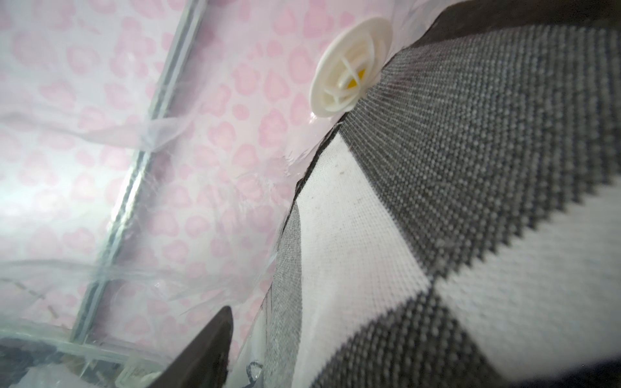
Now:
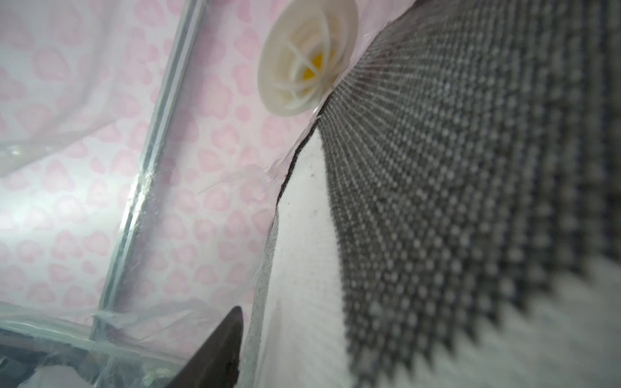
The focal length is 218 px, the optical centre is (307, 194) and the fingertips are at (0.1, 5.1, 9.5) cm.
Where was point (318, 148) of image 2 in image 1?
[344, 150]
